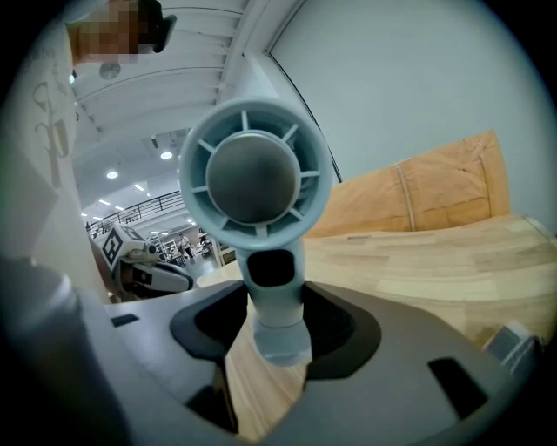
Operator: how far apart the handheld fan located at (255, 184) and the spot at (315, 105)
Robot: 1137 mm
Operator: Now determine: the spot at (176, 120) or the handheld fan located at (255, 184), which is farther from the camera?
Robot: the spot at (176, 120)
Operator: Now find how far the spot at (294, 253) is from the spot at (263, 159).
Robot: 55 mm
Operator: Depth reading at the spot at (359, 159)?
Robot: 710 mm
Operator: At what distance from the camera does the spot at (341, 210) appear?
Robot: 643 mm
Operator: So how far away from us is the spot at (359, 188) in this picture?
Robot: 532 mm
